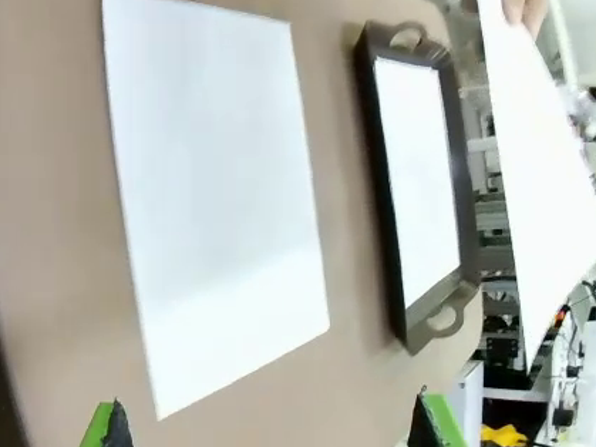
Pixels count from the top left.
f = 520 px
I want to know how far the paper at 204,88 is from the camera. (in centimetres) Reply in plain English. The paper at 204,88 appears at a camera distance of 37.8 cm.
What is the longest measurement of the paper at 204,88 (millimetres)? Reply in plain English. Measured end to end, the paper at 204,88 is approximately 300 mm.
